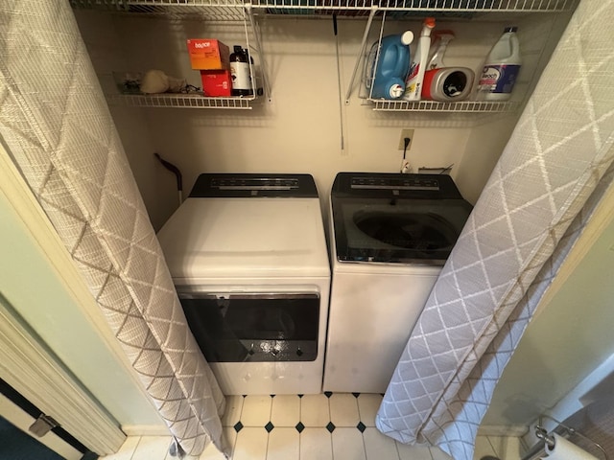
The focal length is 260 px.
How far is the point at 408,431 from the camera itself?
1.13 m

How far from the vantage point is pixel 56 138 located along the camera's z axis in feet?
1.53

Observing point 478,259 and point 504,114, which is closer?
point 478,259

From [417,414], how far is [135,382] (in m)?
1.10

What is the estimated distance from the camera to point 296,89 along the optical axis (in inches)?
48.8

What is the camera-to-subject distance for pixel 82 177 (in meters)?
0.51

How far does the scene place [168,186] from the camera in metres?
1.46

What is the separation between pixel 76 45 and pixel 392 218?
1076 mm

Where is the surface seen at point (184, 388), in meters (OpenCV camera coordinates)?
(-0.42, 0.54, 0.89)

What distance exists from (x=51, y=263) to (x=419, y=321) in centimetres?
109

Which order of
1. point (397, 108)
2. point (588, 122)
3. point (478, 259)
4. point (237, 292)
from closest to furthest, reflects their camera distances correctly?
1. point (588, 122)
2. point (478, 259)
3. point (237, 292)
4. point (397, 108)

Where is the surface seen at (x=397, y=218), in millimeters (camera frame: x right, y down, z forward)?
(395, -52, 1137)

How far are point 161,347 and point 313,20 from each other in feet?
4.43

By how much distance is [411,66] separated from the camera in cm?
102

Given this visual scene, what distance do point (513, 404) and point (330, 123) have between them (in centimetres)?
154

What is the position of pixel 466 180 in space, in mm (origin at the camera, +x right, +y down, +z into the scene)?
(831, -257, 1355)

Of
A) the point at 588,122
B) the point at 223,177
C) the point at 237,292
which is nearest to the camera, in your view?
the point at 588,122

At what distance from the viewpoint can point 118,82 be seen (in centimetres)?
103

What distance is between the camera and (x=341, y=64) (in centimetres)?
118

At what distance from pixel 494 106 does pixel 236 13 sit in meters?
1.07

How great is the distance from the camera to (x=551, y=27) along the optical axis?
2.97ft

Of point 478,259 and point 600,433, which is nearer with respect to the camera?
point 478,259
